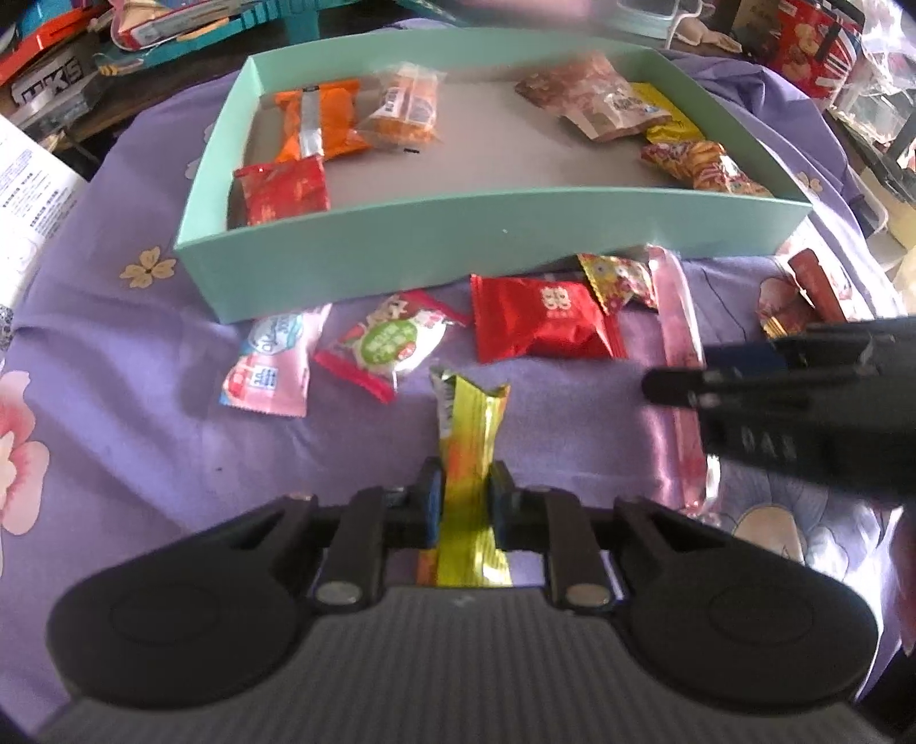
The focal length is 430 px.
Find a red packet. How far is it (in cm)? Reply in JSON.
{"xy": [520, 316], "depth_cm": 19.1}
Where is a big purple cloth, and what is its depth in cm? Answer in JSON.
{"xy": [125, 368], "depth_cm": 17.0}
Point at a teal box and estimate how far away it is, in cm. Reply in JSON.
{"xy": [402, 244], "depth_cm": 17.7}
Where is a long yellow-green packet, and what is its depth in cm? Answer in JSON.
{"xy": [465, 559], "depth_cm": 12.8}
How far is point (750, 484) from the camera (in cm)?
17.4
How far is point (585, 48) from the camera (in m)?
0.303
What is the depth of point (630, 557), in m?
0.078
